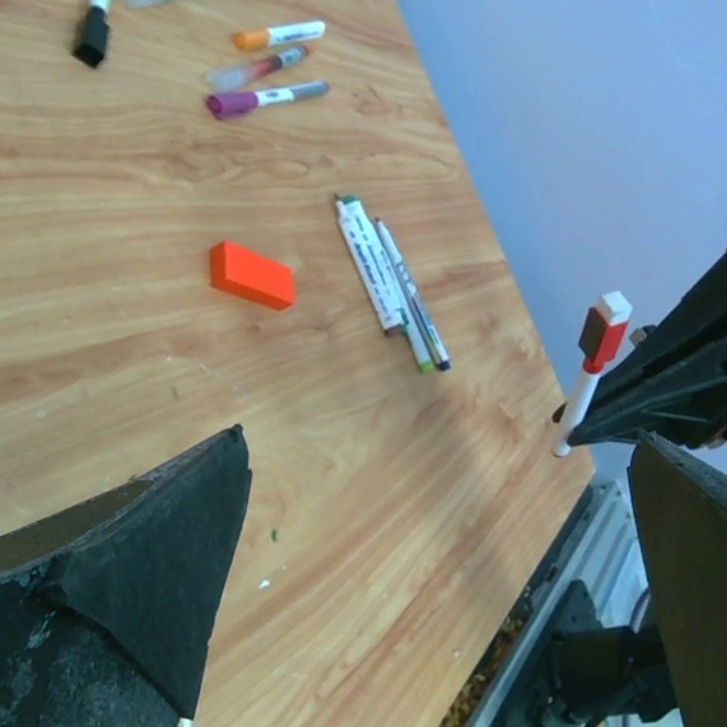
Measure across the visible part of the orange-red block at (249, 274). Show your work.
Physical size ~ 5.2 cm
Edges: (211, 259), (294, 293)
Size in pixels = sqrt((294 - 211)**2 + (293 - 259)**2) = 90 px
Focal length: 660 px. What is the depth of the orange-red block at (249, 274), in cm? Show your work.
Distance from the camera = focal length * physical size / size in pixels = 660 * 5.2 / 90 = 38.1 cm
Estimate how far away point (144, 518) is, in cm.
9.5
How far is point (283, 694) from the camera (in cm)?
31.0
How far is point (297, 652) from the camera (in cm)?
32.4
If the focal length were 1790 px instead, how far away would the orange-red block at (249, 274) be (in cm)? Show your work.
Distance from the camera = focal length * physical size / size in pixels = 1790 * 5.2 / 90 = 103.4 cm
